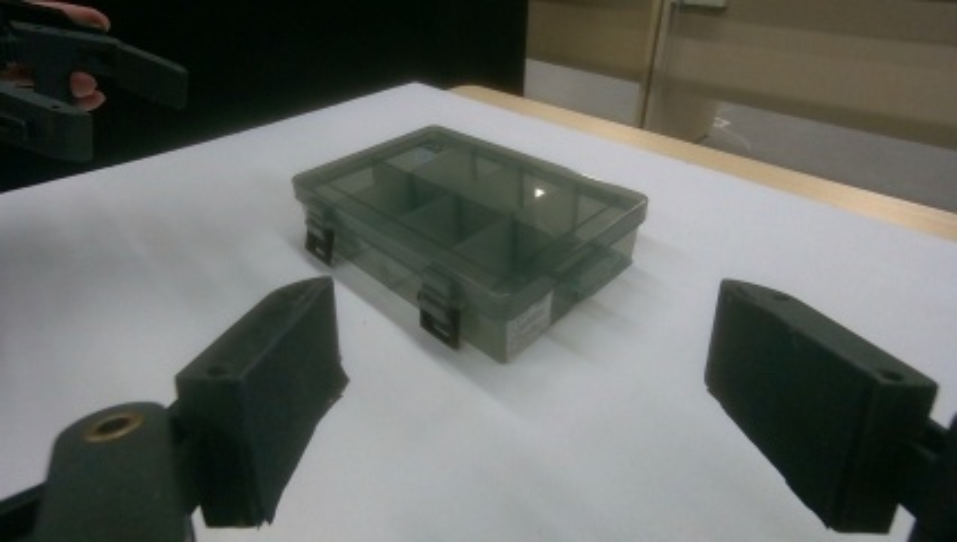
Prompt: the box at pixel (493, 235) how wide
[millimeters]
Response: 209 millimetres

